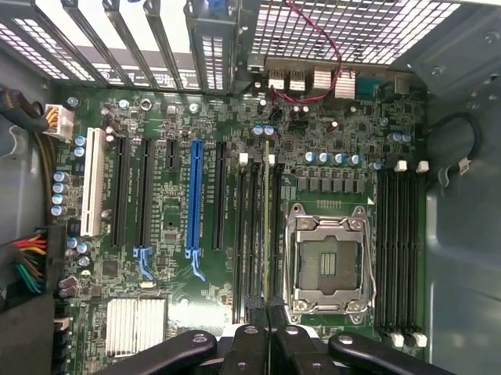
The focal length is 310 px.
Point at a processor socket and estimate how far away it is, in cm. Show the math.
Location: (329, 262)
Edges: (328, 313), (329, 215)
Size in pixels = sqrt((329 - 328)^2 + (313 - 215)^2) = 98 px
Real size: about 8.4 cm
Distance = focal length * real size / size in pixels = 310 * 8.4 / 98 = 26.6 cm
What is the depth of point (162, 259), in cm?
25.7
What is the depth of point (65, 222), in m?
0.252
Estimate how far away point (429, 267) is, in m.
0.274
